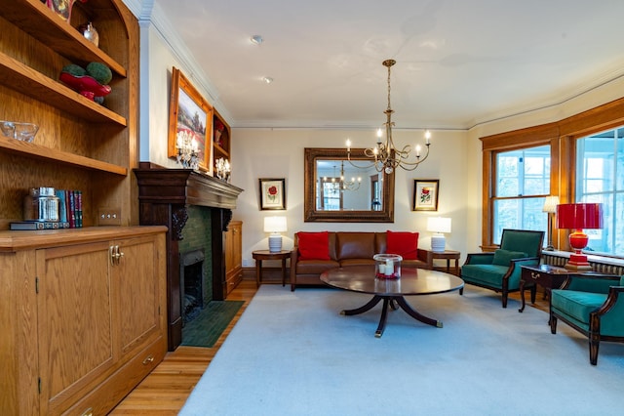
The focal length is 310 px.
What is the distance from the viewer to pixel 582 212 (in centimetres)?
324

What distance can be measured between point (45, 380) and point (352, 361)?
1907 millimetres

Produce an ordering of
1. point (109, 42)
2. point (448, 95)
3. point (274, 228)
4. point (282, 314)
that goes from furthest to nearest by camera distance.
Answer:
point (274, 228) > point (448, 95) > point (282, 314) > point (109, 42)

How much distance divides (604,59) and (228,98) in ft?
14.6

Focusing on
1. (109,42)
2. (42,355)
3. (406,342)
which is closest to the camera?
(42,355)

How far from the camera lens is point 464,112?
16.7ft

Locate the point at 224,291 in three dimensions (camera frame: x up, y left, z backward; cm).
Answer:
(-113, 118, -422)

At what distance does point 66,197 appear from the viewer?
2.02 m

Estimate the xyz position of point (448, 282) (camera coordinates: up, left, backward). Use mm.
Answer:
(-782, -1425, -3266)

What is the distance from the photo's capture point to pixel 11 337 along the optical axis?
131 cm

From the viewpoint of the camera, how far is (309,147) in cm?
559

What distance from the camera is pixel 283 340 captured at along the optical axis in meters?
2.87

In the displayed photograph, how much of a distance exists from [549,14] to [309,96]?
2.70m

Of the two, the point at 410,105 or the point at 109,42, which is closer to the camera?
the point at 109,42

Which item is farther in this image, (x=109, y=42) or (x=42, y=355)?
(x=109, y=42)

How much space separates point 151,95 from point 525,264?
15.1 ft

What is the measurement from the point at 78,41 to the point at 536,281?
15.1 ft

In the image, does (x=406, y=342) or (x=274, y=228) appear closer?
(x=406, y=342)

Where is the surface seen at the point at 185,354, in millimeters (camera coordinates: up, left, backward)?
(-1218, 1048, -2586)

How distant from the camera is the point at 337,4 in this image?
7.97ft

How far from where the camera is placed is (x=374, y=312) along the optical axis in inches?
142

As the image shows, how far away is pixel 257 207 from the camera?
5574 millimetres

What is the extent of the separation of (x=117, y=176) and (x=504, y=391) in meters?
3.14
